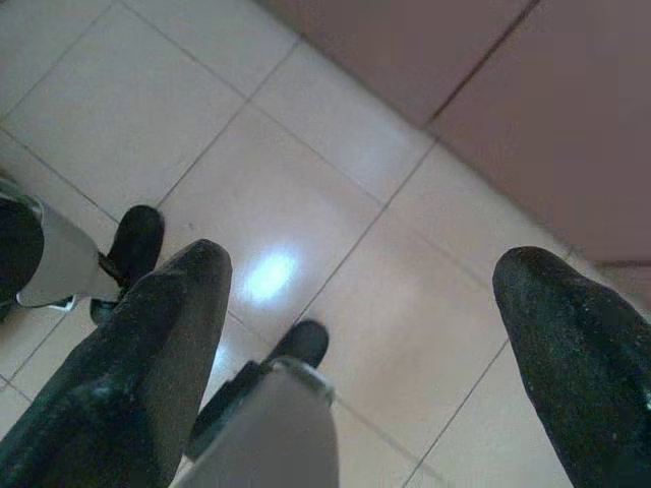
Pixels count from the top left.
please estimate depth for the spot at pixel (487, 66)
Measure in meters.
0.451 m
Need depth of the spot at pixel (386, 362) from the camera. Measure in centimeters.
66.3 cm
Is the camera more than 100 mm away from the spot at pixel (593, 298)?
no
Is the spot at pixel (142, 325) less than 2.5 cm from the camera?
no
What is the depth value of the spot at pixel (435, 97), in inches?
22.5 in
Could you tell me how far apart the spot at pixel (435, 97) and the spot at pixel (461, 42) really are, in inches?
5.0 in
